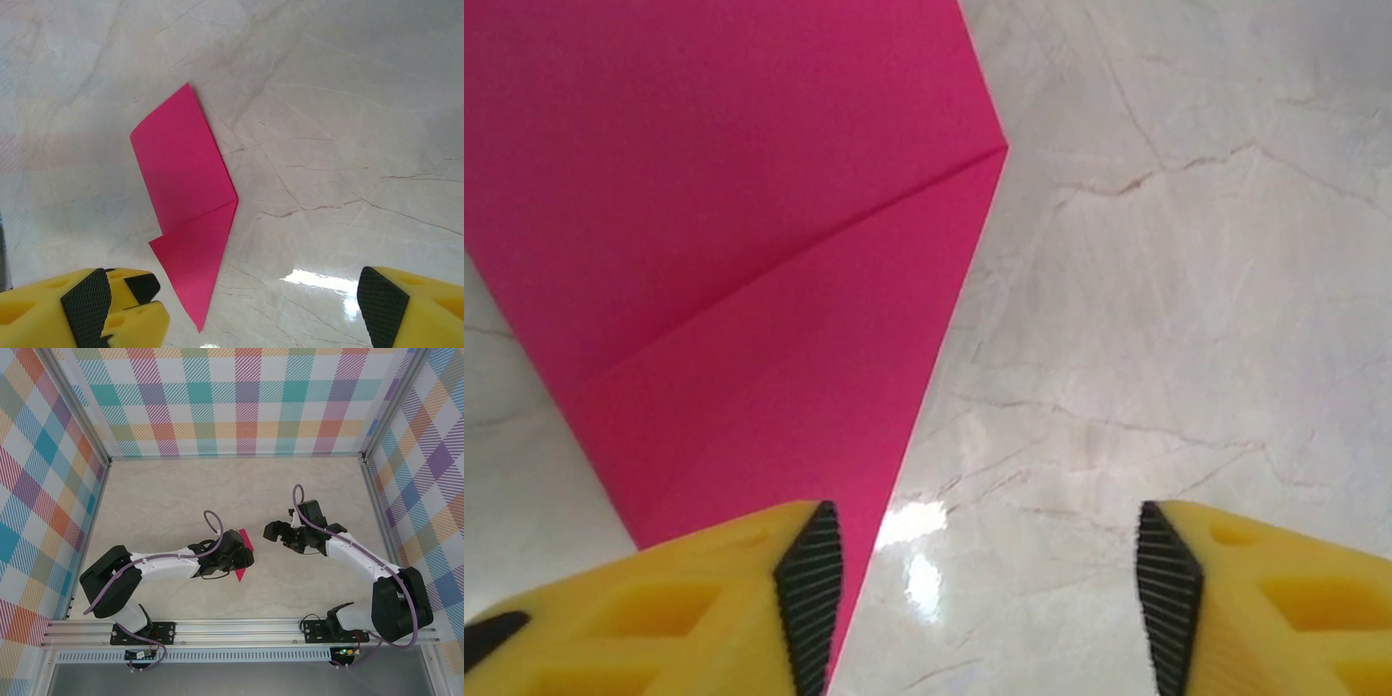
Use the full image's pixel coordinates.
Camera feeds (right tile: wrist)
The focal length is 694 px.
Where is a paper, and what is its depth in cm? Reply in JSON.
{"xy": [731, 168], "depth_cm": 12.0}
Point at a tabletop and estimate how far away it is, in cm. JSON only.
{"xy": [1274, 203], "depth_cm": 19.6}
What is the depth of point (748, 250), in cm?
12.2
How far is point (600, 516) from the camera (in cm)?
11.3
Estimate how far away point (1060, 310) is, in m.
0.16
